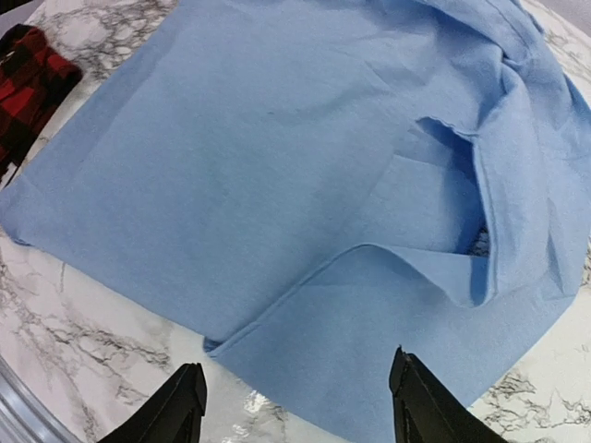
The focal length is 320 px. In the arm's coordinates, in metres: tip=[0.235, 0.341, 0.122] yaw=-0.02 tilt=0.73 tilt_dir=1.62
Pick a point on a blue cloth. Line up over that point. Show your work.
Blue cloth: pixel (283, 179)
Spot straight below the gripper: (300, 341)
Gap right in the picture ≈ -0.010 m
Gap up in the picture ≈ 0.114 m
Picture right, in the arm's axes = (cos(yaw), sin(yaw)) = (cos(-0.02), sin(-0.02)) = (1.000, -0.020)
Picture up, in the arm's axes = (-sin(yaw), cos(yaw)) = (0.020, 1.000)
Move = gap right × picture right + gap up × picture up = -0.010 × (1.000, -0.020) + 0.114 × (0.020, 1.000) = (-0.008, 0.114) m
New position = tip + move = (0.235, 0.341) + (-0.008, 0.114) = (0.227, 0.455) m
Length of the move = √((-0.008)² + 0.114²) = 0.114 m
Already lined up (within 0.02 m)? 0.114 ≥ 0.02, so no
